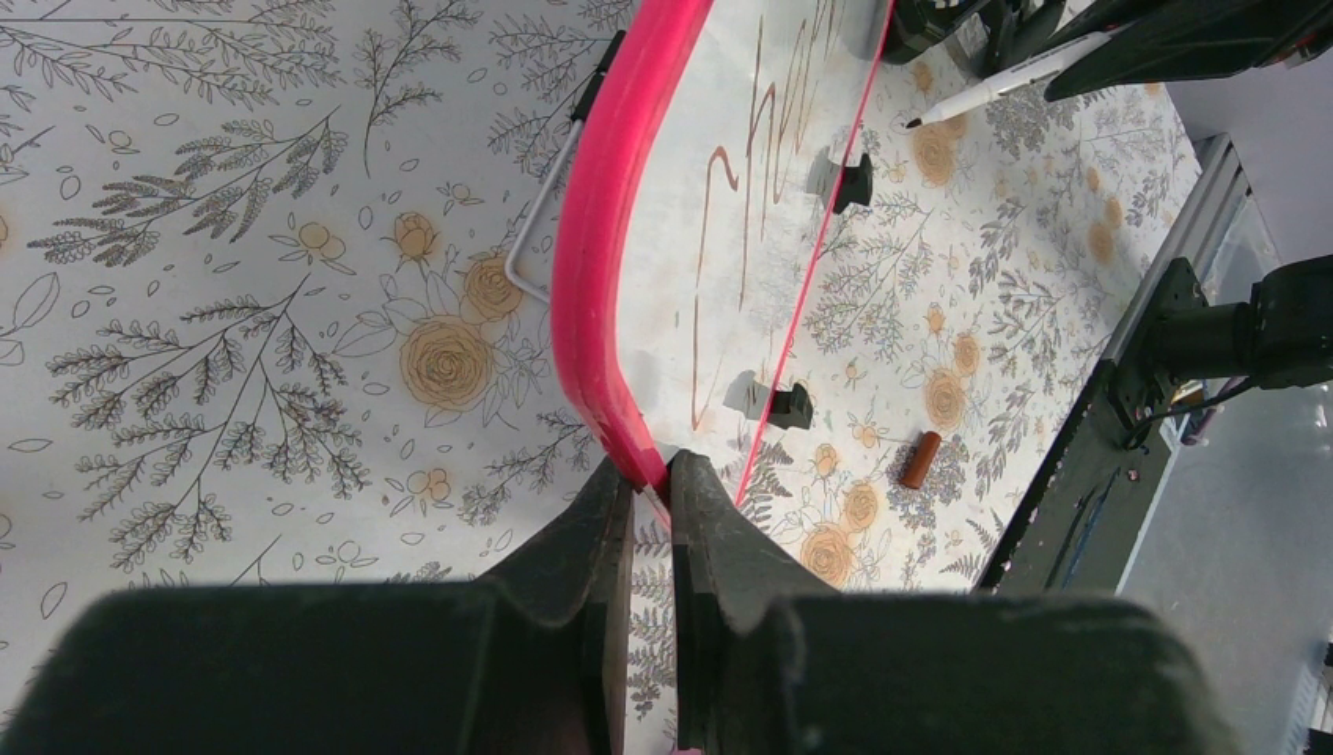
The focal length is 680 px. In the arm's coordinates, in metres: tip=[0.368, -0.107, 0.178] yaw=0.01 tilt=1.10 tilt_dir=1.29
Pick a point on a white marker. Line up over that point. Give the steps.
White marker: at (1061, 55)
Going straight down, the gripper lands at: (475, 476)
Error right in the image ~ 0.194 m
Error up in the image ~ 0.174 m
Image right, in the arm's axes = (cos(yaw), sin(yaw)) = (cos(0.01), sin(0.01)) = (1.000, 0.010)
Image up, in the arm's axes = (-sin(yaw), cos(yaw)) = (-0.010, 1.000)
Move = error right * image right + error up * image up = 0.194 * (1.000, 0.010) + 0.174 * (-0.010, 1.000) = (0.192, 0.176) m
Target = tip + move = (0.368, -0.107) + (0.192, 0.176) = (0.560, 0.069) m
Distance to move = sqrt(0.192**2 + 0.176**2) = 0.260 m
Lined up already (within 0.02 m)? 0.260 >= 0.02, so no
